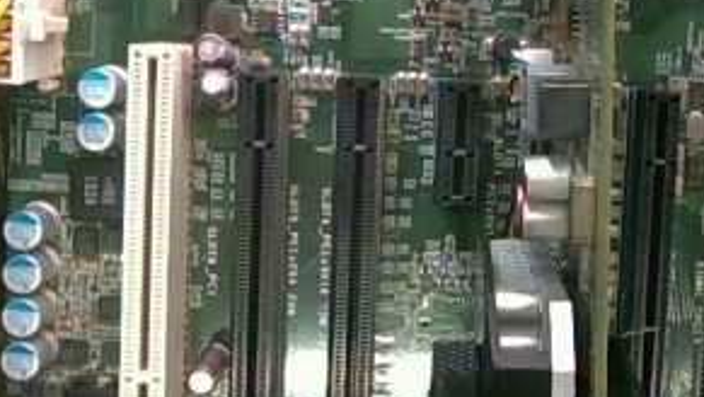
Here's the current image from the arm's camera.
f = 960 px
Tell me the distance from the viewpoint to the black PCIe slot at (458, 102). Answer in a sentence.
Along the camera's viewing axis, the black PCIe slot at (458, 102) is 20.1 cm out.
